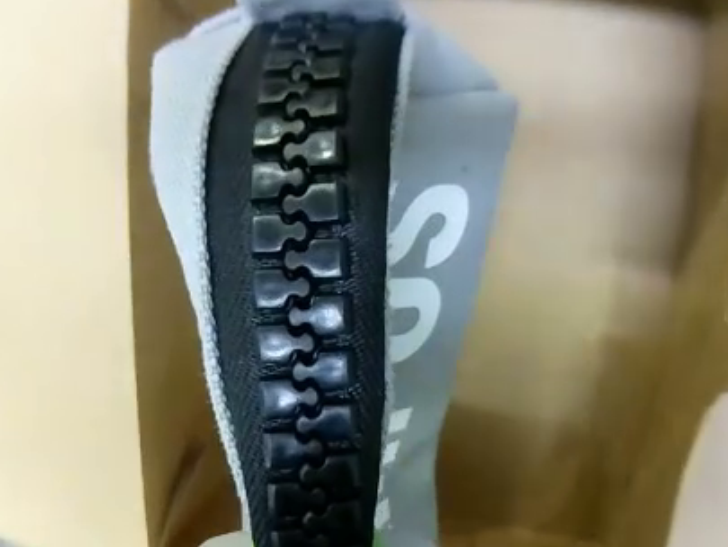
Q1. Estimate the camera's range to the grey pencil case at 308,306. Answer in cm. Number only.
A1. 8

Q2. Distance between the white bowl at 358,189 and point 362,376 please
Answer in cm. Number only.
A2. can't see any white bowl

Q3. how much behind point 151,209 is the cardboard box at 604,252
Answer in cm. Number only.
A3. 5

